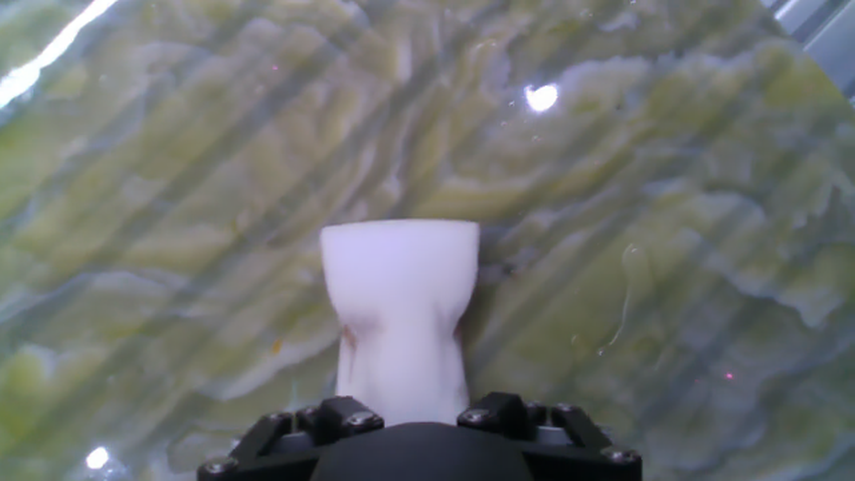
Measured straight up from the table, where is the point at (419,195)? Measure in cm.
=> 0.0
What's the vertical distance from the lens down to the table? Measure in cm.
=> 29.2
